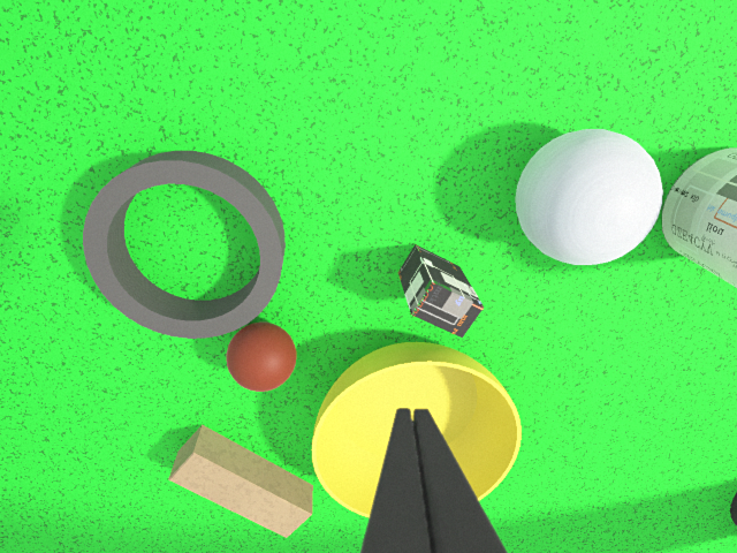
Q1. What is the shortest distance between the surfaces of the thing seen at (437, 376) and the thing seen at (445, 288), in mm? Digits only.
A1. 21

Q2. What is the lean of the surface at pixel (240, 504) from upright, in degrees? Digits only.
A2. 90

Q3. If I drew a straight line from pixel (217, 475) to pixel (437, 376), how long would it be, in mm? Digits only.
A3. 154

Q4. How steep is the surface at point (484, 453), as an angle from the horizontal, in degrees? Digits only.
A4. 71

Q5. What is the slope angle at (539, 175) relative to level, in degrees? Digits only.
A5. 77

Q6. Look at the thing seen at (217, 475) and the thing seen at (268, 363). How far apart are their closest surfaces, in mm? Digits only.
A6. 60

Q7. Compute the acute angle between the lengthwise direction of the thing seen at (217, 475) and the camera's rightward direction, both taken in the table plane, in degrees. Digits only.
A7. 41

